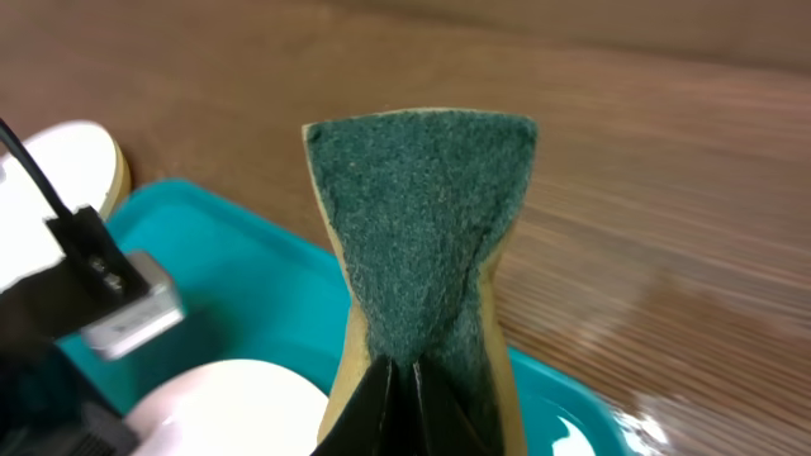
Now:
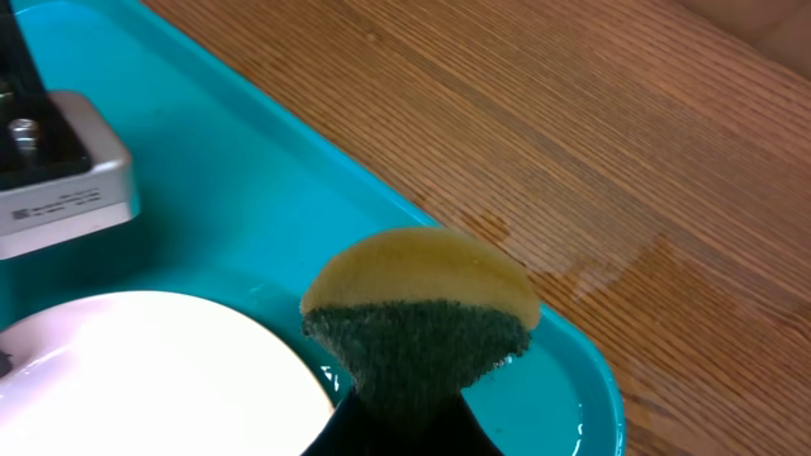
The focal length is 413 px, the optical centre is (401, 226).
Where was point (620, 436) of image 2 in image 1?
out of view
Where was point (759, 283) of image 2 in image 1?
[795, 296]
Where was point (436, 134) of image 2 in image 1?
hidden
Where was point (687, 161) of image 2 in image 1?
[677, 190]
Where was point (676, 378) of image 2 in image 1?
[713, 417]
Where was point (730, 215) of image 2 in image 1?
[739, 232]
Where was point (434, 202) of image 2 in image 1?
hidden
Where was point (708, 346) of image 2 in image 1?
[746, 376]
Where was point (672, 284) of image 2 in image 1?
[686, 316]
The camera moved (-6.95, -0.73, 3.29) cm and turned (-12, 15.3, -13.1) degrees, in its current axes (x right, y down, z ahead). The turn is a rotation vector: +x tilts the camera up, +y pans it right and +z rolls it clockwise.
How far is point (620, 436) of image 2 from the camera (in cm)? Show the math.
Match in image 1: out of view, so can't triangulate
Estimated depth ≈ 18.2 cm
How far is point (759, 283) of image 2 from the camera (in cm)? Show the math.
Match in image 1: (795, 296)
Lens distortion: small
With the camera's turn undone = (795, 296) rotated by (12, -15.3, 13.1) degrees = (606, 264)
Shift in x = 606 - 759 = -153 px
Pixels from centre = 606 - 401 = 205 px
Depth = (focal length * move right - pixels from centre * move ahead) / shift = (413 * (-6.95) - 205 * 3.29) / (-153) = (-2870.35 - 674.45) / (-153) = -3544.8 / (-153) = 23.2 cm
